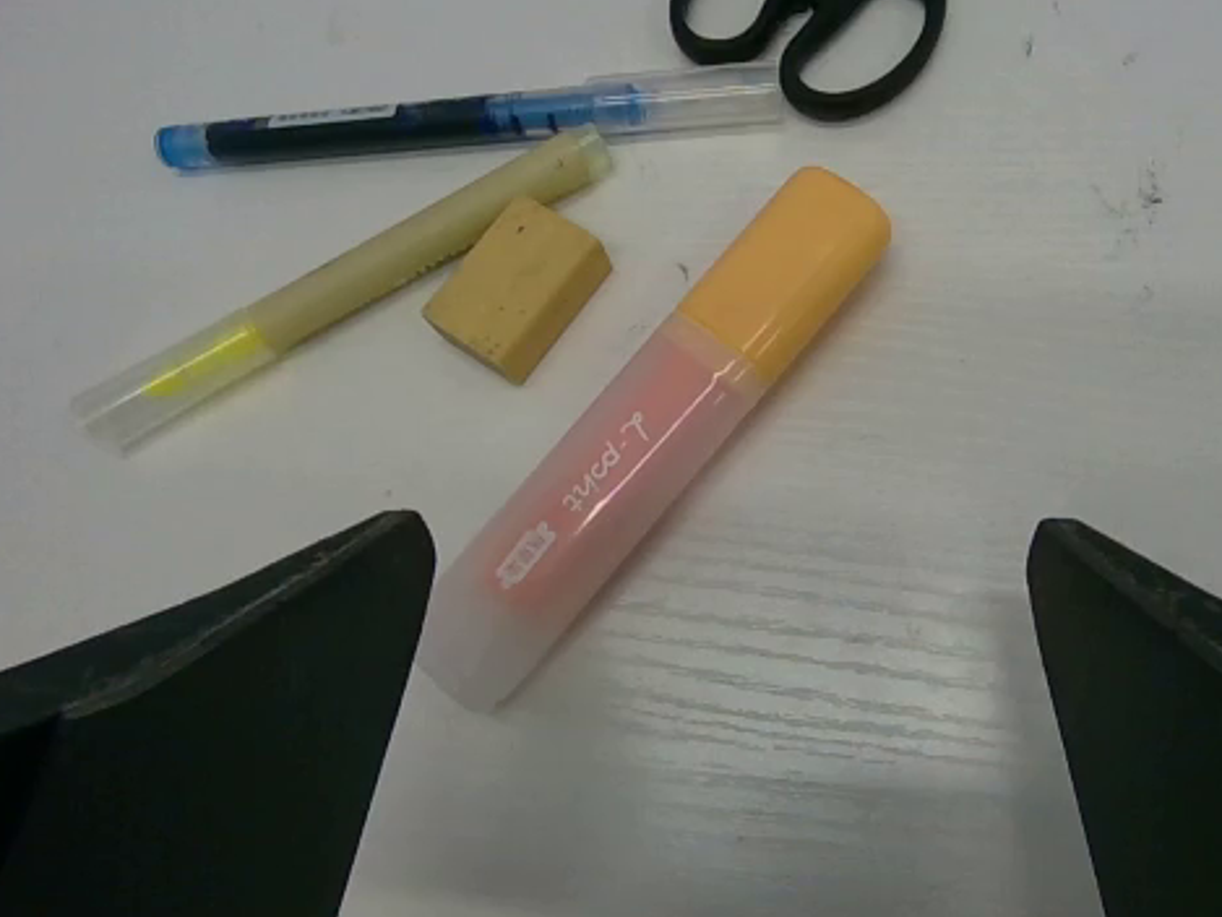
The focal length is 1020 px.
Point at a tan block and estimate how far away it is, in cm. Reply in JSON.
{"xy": [517, 290], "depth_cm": 20.0}
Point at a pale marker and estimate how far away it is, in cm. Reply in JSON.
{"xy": [660, 446], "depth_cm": 18.2}
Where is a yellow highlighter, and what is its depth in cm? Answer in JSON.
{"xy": [334, 290], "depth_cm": 20.8}
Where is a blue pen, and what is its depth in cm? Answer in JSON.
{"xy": [462, 115], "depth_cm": 22.1}
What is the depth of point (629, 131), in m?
0.222
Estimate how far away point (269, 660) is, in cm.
10.3
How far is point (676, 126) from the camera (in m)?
0.222
